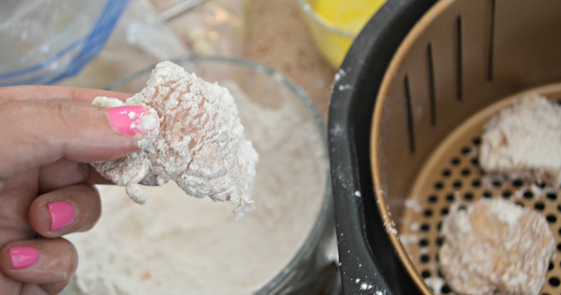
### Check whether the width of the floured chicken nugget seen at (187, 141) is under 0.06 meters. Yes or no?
Yes

